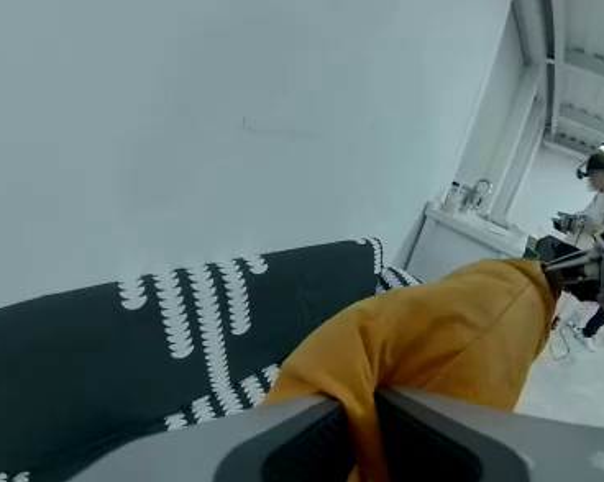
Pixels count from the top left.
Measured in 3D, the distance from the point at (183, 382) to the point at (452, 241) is 1.17 metres.
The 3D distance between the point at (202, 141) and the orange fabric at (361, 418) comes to 0.50 metres.
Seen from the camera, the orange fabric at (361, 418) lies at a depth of 0.08 metres.
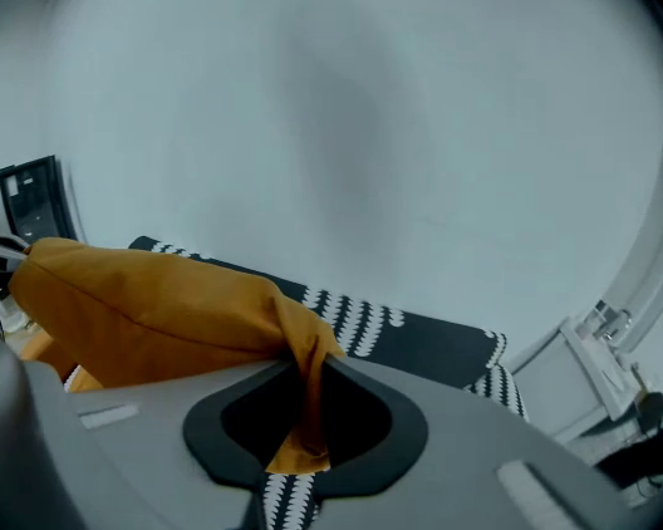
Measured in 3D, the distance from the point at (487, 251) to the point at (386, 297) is 0.31 metres.
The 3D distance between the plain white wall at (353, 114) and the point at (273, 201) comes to 0.27 metres.
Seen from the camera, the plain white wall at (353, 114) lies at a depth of 0.33 metres.
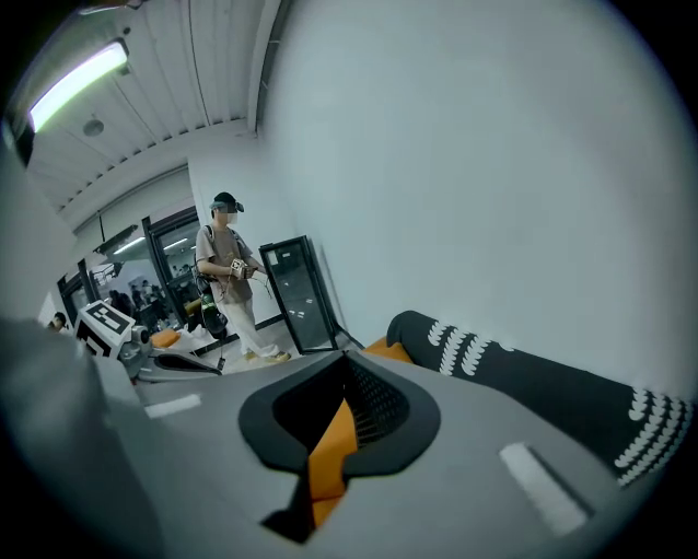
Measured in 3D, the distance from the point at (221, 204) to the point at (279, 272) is 0.74 metres.
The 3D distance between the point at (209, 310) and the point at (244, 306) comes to 0.45 metres.
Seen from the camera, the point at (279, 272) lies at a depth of 1.27 metres.
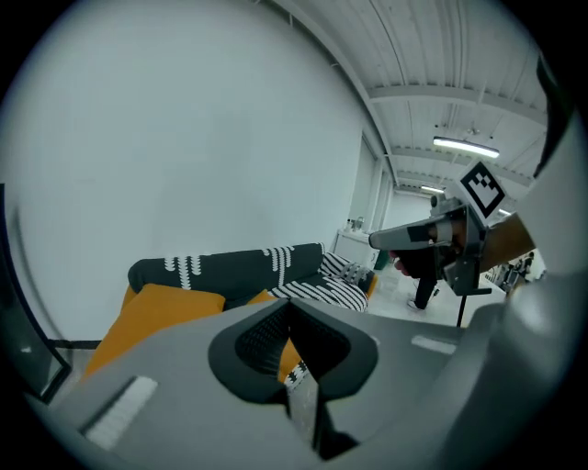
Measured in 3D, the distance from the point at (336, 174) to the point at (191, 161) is 1.39 metres.
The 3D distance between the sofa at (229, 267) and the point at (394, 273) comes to 3.49 metres.
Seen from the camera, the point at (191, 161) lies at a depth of 0.55 metres.
